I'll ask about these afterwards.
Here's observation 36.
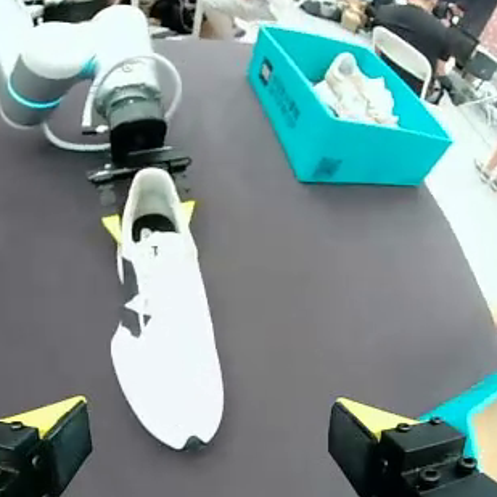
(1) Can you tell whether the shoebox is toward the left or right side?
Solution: right
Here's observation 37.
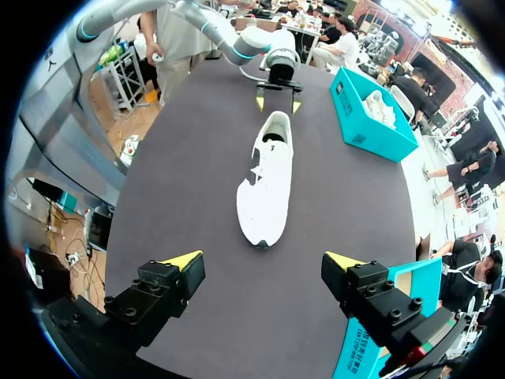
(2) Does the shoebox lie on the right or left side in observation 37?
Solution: right
